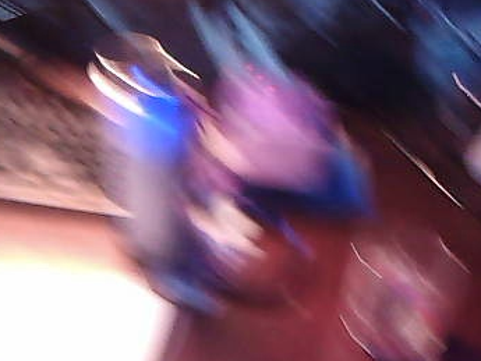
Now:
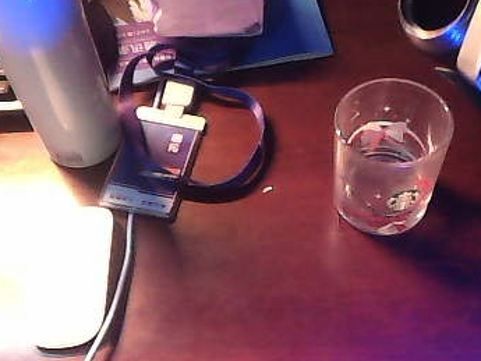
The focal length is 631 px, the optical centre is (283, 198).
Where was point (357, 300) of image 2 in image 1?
out of view
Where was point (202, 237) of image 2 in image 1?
[241, 338]
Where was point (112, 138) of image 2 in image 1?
[184, 245]
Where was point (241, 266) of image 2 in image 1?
out of view
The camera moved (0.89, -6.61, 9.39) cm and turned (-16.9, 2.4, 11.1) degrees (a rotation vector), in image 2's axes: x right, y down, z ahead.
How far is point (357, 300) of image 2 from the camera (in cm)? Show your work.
In image 1: out of view, so can't triangulate
Depth by eye ≈ 44.9 cm
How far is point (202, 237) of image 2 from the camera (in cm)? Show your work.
In image 1: (241, 338)
Lens distortion: small
Corrected for the turn = (241, 338) rotated by (16.9, -2.4, -11.1) degrees = (225, 159)
Disparity in y = 159 − 237 = -78 px
Pixels from centre = 159 − 198 = -39 px
Depth = (focal length × move down − pixels from centre × move ahead) ÷ disparity = (631 × (-6.61) − (-39) × 9.39) ÷ (-78) = (-4170.91 − (-366.21)) ÷ (-78) = -3804.7 ÷ (-78) = 48.8 cm
